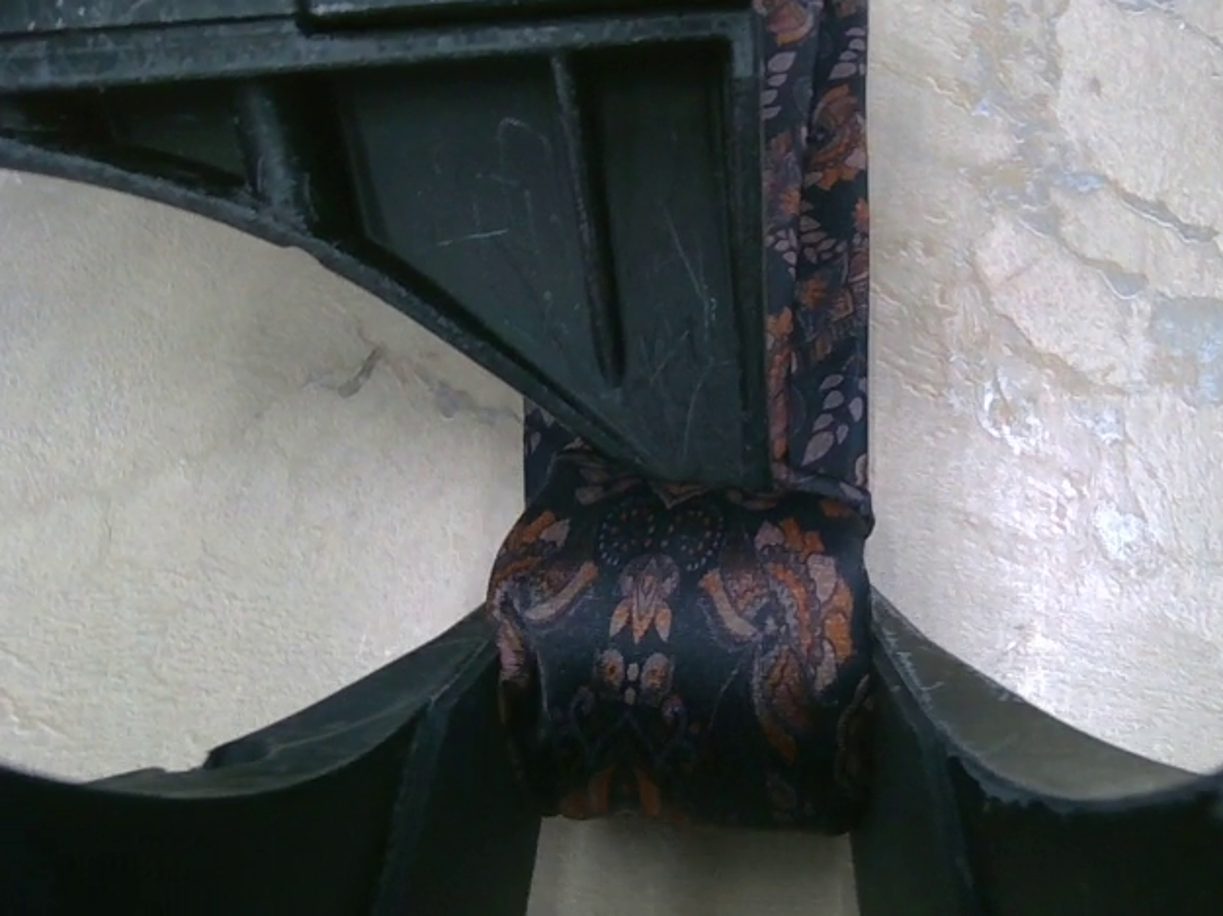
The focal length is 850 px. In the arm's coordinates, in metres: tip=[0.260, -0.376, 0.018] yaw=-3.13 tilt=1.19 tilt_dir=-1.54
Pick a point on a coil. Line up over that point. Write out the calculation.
Coil: pixel (673, 604)
Spot straight below the gripper: (697, 589)
Error right in the image ≈ -0.001 m
Error up in the image ≈ -0.008 m
Image right, in the arm's axes = (cos(yaw), sin(yaw)) = (cos(-3.13), sin(-3.13)) = (-1.000, -0.012)
Image up, in the arm's axes = (-sin(yaw), cos(yaw)) = (0.012, -1.000)
Move = error right · image right + error up · image up = -0.001 · (-1.000, -0.012) + (-0.008) · (0.012, -1.000) = (0.001, 0.008) m
Goal = tip + move = (0.260, -0.376) + (0.001, 0.008) = (0.261, -0.368) m
Length of the move = √(0.001² + 0.008²) = 0.008 m
Lined up before the move (within 0.02 m)? 0.008 < 0.02, so yes
